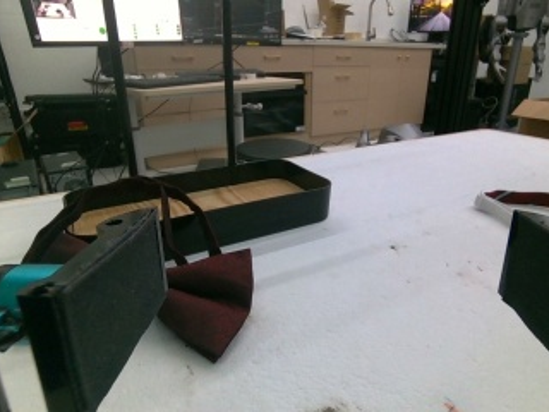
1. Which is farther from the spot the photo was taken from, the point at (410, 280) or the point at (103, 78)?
point at (103, 78)
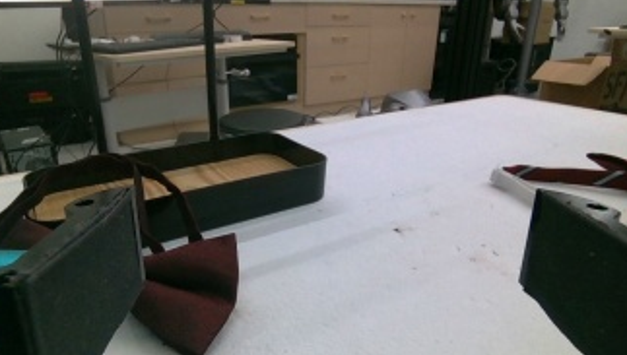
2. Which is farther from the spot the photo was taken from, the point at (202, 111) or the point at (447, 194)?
point at (202, 111)
